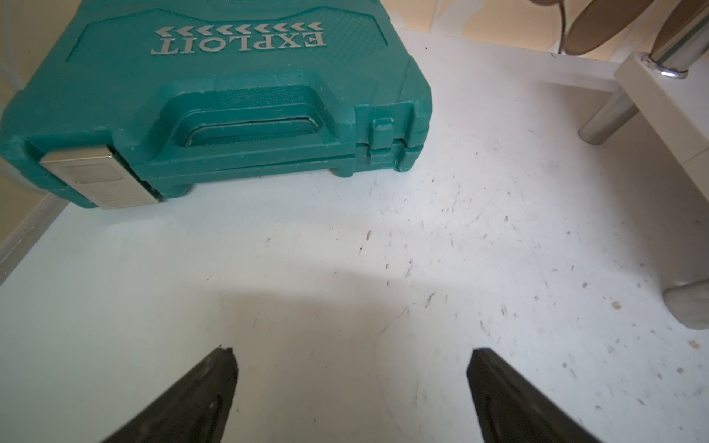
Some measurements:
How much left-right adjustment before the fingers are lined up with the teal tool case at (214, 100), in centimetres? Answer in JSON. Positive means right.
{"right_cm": -8.9}
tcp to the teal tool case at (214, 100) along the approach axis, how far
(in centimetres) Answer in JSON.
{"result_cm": 11.2}
